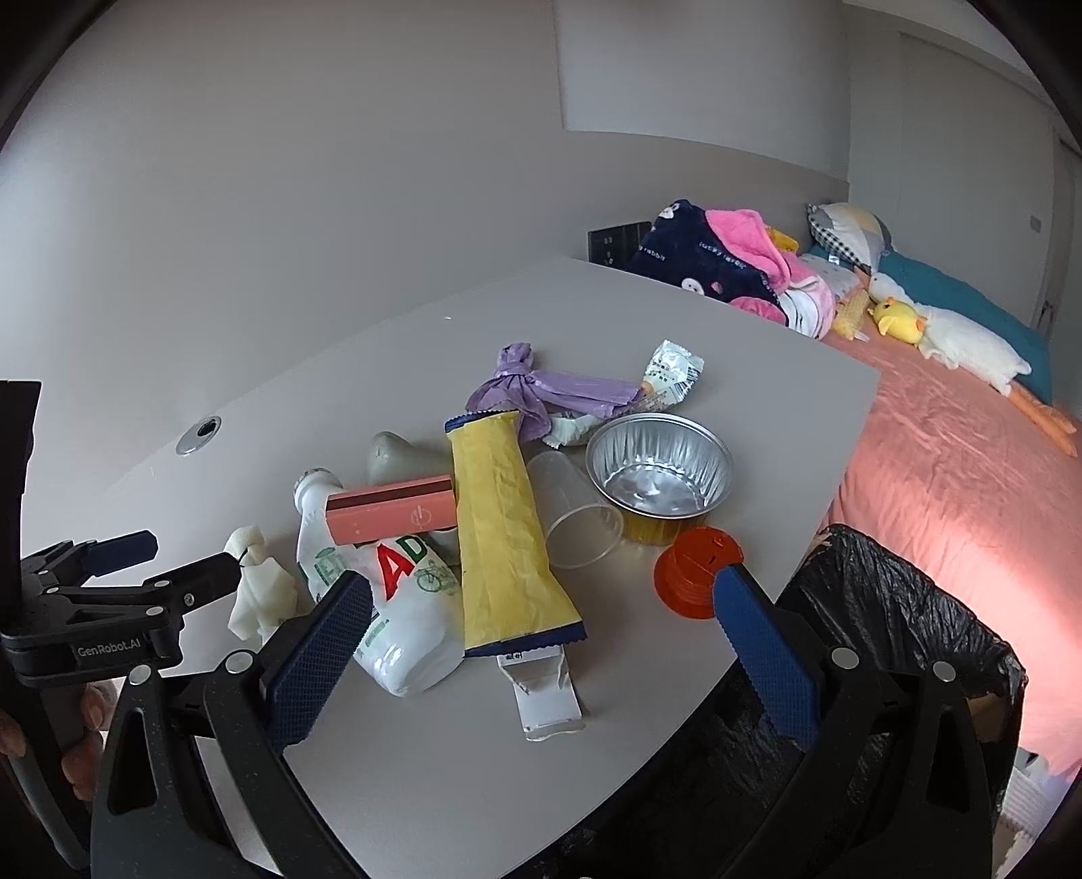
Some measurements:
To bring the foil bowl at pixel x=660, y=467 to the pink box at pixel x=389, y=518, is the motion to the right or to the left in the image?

Left.

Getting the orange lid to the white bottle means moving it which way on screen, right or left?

Left.

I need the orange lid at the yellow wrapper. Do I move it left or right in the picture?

Left.

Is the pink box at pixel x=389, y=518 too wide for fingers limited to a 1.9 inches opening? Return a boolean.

False

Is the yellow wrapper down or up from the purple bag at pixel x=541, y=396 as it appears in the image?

Down.

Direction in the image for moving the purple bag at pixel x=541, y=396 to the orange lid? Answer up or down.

Down.

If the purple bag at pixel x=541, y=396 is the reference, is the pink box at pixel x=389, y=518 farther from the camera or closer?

Closer.

